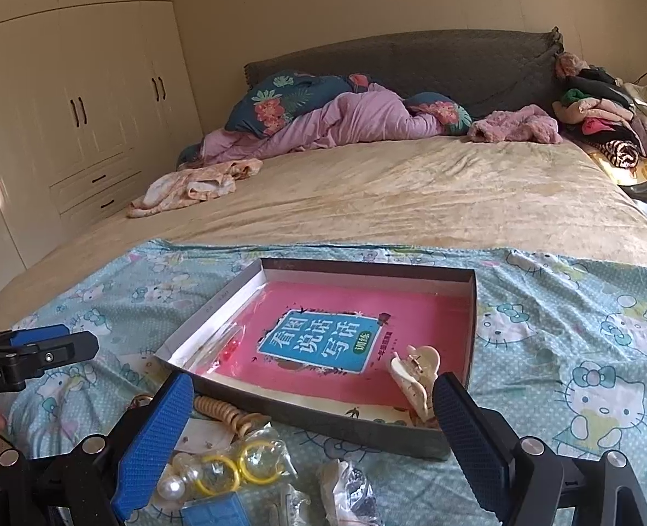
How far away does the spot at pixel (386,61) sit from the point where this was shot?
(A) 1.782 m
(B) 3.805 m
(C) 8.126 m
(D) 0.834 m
A
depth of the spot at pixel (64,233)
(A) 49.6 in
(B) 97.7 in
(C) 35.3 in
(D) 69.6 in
D
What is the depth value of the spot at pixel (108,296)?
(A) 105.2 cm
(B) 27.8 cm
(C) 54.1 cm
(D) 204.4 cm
C
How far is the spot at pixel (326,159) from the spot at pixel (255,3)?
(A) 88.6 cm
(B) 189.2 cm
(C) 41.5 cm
B
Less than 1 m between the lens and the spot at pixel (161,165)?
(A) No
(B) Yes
A
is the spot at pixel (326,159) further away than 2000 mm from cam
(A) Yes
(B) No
B
